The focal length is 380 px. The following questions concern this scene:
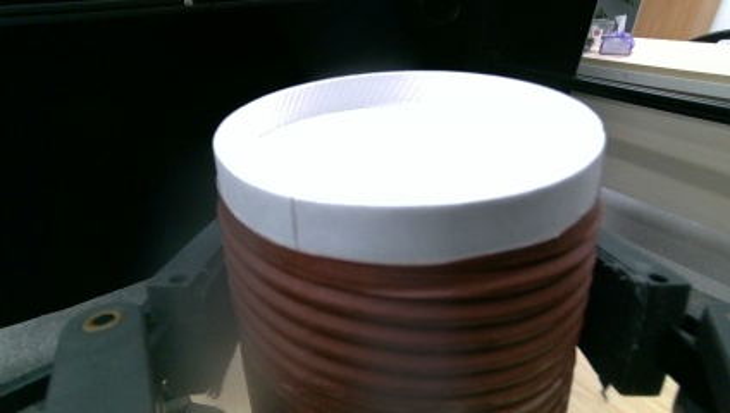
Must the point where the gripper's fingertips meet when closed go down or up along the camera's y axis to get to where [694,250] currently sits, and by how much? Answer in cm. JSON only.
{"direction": "down", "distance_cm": 15.2}

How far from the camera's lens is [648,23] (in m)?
3.193

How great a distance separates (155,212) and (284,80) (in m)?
0.578

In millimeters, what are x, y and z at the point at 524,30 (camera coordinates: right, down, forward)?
(532, -586, 1239)

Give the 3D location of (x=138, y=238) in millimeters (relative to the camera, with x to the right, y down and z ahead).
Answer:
(-704, 101, 1160)

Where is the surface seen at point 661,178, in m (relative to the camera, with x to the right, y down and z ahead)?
(1.071, -0.100, 1.336)

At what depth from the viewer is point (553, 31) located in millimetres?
1193

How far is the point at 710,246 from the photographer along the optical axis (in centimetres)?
128.4

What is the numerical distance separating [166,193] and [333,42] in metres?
0.713

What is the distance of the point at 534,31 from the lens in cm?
122.5

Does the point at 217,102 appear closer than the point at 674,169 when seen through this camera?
Yes

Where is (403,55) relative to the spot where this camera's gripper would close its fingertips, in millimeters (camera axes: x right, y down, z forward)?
(134, -553, 1247)

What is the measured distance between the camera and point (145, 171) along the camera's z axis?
1096 mm

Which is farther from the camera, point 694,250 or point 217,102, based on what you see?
point 694,250

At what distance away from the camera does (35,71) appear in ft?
2.941

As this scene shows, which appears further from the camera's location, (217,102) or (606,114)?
(606,114)

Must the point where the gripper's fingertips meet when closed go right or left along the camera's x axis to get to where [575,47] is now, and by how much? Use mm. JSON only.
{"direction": "right", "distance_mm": 661}

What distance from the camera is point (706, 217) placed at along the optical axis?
125.8 cm

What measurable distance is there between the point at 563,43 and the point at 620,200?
705 mm

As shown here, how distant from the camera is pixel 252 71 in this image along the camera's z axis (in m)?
1.129

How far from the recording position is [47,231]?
1032mm

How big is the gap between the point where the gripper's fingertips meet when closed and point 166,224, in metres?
1.250

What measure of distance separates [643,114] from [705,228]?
44.4 centimetres

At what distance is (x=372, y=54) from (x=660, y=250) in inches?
50.91

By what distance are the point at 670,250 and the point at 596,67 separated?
2.396ft
